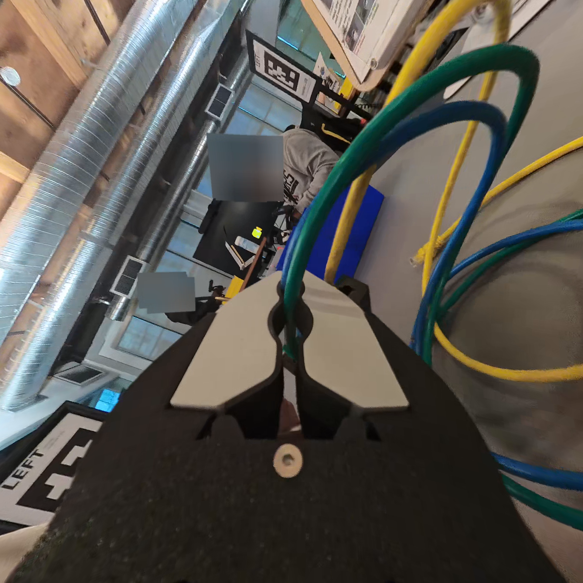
Operator: depth of the grey hoodie located at x=306, y=164
Robot: It's roughly 1.22 m from the lens.
Operator: camera to the spot at pixel x=128, y=372 distance pls
Robot: I'd estimate 4.58 m.
Operator: Which has the larger depth value, the spot at pixel x=55, y=289 or the spot at pixel x=26, y=90?
Robot: The spot at pixel x=55, y=289 is the more distant one.
Operator: If you measured from the camera, would the spot at pixel x=301, y=293 or the spot at pixel x=85, y=226 be closer?
Robot: Pretty sure it's the spot at pixel x=301, y=293.
Operator: The spot at pixel x=70, y=293 and the spot at pixel x=137, y=257: which is further from the camera?
Robot: It would be the spot at pixel x=137, y=257.
Operator: Report the point-to-point distance between the spot at pixel x=70, y=293 and the grey hoodie located at x=306, y=164.
Robot: approx 3.29 m
